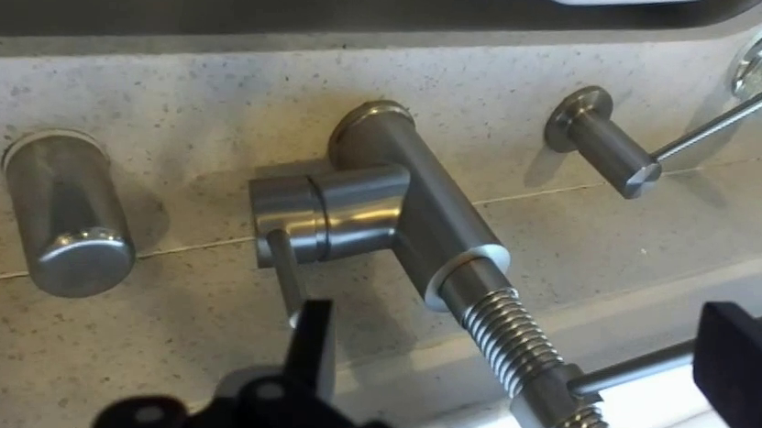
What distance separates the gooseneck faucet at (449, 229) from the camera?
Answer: About 32.3 centimeters from the camera.
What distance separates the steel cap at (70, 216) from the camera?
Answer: About 27.7 centimeters from the camera.
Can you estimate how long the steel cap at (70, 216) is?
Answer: Somewhere around 7.7 centimeters.
